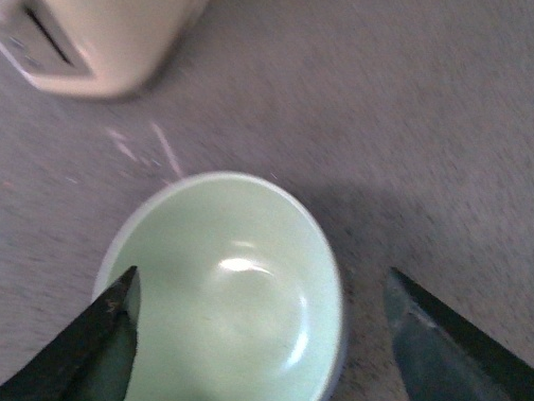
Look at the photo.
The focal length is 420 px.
* **wrist frame vert delta from the gripper's centerline to the green bowl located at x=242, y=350:** down by 14.6cm
* **tool tip to the green bowl along axis:** 9.4cm
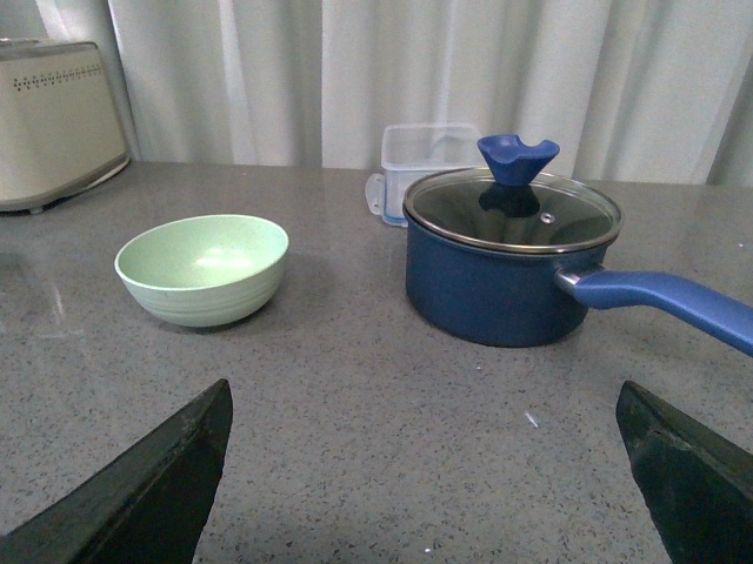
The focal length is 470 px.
* **tool tip to the green bowl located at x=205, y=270 along axis:** 30.8cm
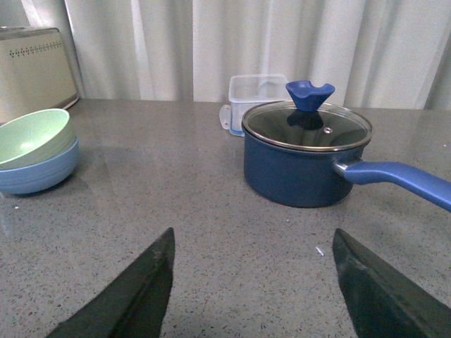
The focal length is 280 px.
* **tool tip to the blue bowl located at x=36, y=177 along axis:** 23.0cm
